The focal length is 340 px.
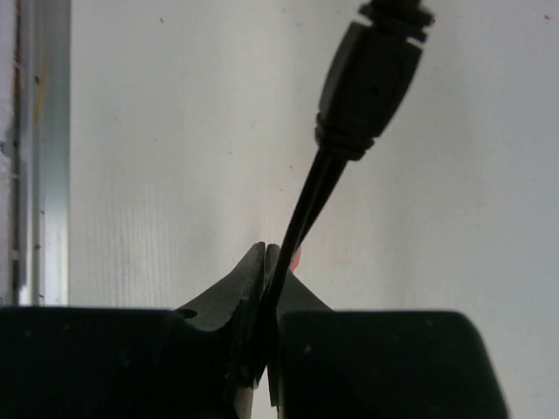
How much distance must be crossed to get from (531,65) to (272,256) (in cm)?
41.0

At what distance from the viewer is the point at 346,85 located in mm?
65

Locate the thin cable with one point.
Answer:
(297, 218)

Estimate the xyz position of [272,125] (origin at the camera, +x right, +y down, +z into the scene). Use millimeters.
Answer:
(-6, -83, 316)

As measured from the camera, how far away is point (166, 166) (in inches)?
11.69

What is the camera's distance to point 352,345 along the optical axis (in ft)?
0.111

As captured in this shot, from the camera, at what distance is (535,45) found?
37.3cm

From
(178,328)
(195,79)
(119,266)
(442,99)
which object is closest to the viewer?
(178,328)

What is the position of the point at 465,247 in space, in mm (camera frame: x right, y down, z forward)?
(184, 33, 338)

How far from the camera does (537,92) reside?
0.368m

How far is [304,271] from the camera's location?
0.309 meters

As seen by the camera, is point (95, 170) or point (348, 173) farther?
point (348, 173)

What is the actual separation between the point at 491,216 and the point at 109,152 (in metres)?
0.370

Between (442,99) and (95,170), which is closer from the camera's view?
(95,170)

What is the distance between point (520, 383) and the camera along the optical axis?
1.101 ft

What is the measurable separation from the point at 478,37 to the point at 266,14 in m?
0.228

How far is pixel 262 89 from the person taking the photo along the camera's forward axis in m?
0.317

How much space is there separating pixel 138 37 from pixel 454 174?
0.327 metres
